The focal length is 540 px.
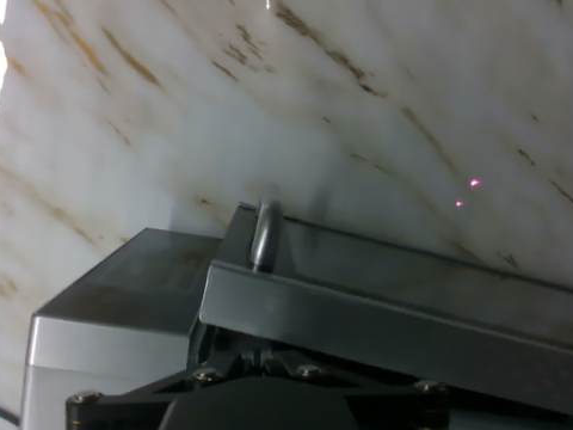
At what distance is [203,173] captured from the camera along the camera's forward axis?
51.4 cm

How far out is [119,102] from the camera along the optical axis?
502 mm

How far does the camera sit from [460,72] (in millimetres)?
508

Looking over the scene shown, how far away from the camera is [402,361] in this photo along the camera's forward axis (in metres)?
0.273

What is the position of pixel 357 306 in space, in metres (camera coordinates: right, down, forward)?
(0.035, 0.045, 0.268)

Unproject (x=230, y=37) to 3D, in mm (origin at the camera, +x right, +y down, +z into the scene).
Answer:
(-51, -164, 496)

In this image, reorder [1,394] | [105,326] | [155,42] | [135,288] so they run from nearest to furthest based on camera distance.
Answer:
[105,326], [135,288], [155,42], [1,394]

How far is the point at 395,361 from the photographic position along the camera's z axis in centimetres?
27.3

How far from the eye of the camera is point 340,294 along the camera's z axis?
0.269 m

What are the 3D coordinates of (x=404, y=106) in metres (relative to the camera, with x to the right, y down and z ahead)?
(0.110, -0.102, 0.511)

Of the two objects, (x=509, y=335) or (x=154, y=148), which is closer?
(x=509, y=335)

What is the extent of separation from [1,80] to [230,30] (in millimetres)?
219

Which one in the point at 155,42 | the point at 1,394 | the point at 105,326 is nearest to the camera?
the point at 105,326

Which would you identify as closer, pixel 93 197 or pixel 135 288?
pixel 135 288

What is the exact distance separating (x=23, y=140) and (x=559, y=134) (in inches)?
19.94

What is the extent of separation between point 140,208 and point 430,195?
280mm

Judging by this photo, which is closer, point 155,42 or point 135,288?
point 135,288

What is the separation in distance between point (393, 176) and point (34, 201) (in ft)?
1.136

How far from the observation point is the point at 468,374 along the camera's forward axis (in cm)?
27.5

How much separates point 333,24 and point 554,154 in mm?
242

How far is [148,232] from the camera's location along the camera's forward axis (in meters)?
0.474

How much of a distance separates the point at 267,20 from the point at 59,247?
295 millimetres

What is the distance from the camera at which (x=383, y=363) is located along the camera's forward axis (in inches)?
10.77
